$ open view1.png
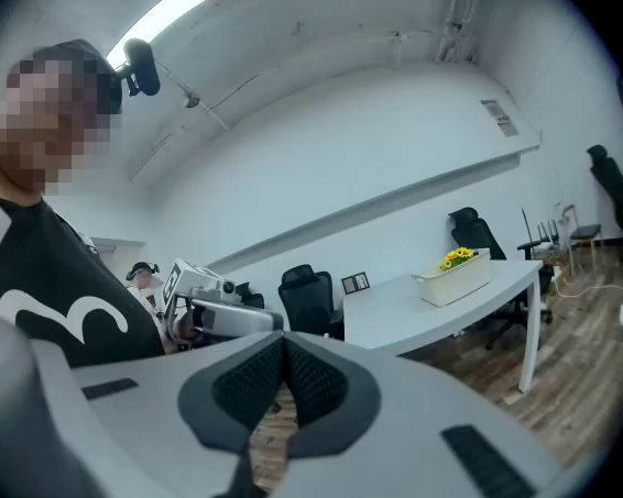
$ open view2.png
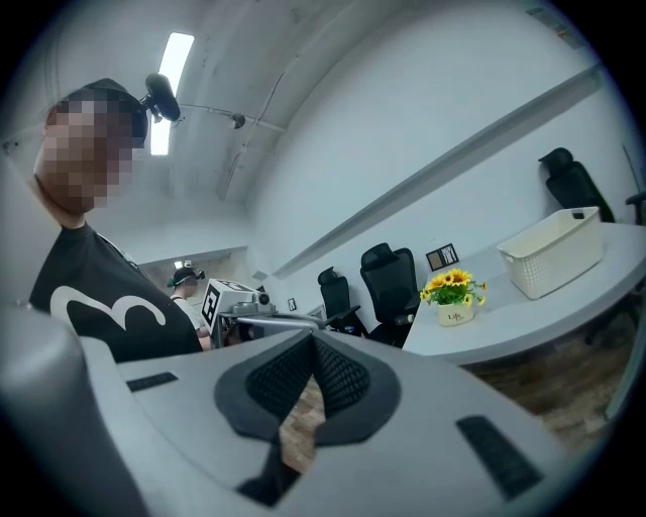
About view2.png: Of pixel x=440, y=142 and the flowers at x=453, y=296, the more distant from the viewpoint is pixel x=440, y=142.
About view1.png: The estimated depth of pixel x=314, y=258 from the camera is 1.60 meters.
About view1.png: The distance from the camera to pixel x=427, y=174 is 1.33 meters.
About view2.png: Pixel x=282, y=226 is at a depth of 2.08 meters.
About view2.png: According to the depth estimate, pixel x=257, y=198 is 2.39 meters from the camera.
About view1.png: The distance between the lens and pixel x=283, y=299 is 1.51 meters.
